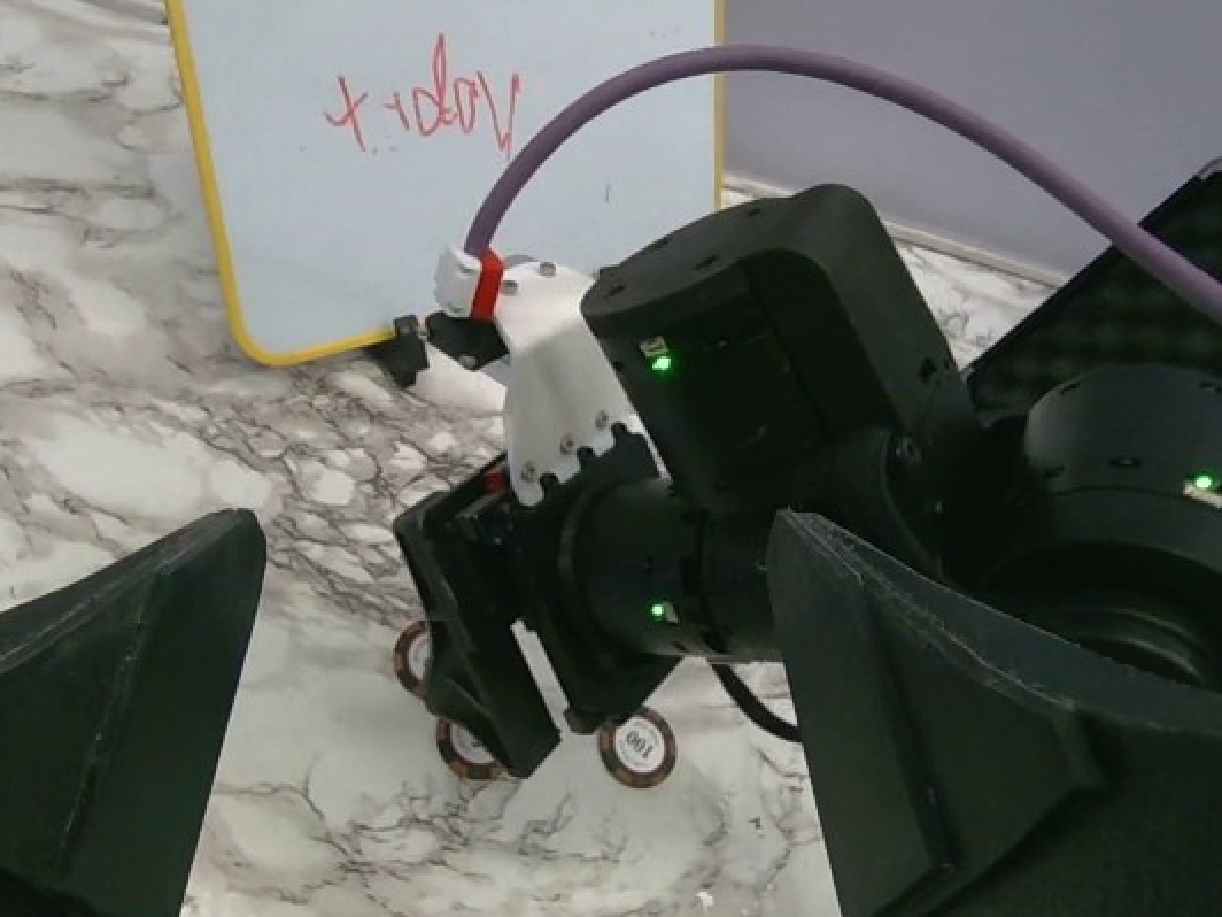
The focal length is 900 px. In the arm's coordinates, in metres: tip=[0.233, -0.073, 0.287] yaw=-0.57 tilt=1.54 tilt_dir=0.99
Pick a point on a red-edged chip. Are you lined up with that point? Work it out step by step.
Red-edged chip: at (635, 748)
Where the gripper would land if lowered vertically: (302, 877)
Gap right in the image ≈ 0.146 m
Gap up in the image ≈ 0.066 m
Image right, in the arm's axes = (cos(yaw), sin(yaw)) = (cos(-0.57), sin(-0.57)) = (0.842, -0.540)
Image up, in the arm's axes = (-sin(yaw), cos(yaw)) = (0.540, 0.842)
Move = gap right * image right + gap up * image up = 0.146 * (0.842, -0.540) + 0.066 * (0.540, 0.842) = (0.159, -0.023) m
New position = tip + move = (0.233, -0.073) + (0.159, -0.023) = (0.392, -0.096) m
Length of the move = sqrt(0.159^2 + (-0.023)^2) = 0.161 m
Lined up (within 0.02 m)? 0.161 >= 0.02, so no
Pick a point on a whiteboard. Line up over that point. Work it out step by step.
Whiteboard: at (387, 19)
Where the gripper would land if lowered vertically: (302, 877)
Gap right in the image ≈ -0.039 m (measured in the arm's xy plane; from this camera angle, the point appears right of the landing spot)
Gap up in the image ≈ 0.359 m
Image right, in the arm's axes = (cos(yaw), sin(yaw)) = (cos(-0.57), sin(-0.57)) = (0.842, -0.540)
Image up, in the arm's axes = (-sin(yaw), cos(yaw)) = (0.540, 0.842)
Move = gap right * image right + gap up * image up = -0.039 * (0.842, -0.540) + 0.359 * (0.540, 0.842) = (0.161, 0.323) m
New position = tip + move = (0.233, -0.073) + (0.161, 0.323) = (0.394, 0.250) m
Length of the move = sqrt(0.161^2 + 0.323^2) = 0.361 m
Lined up before the move (within 0.02 m)? 0.361 >= 0.02, so no
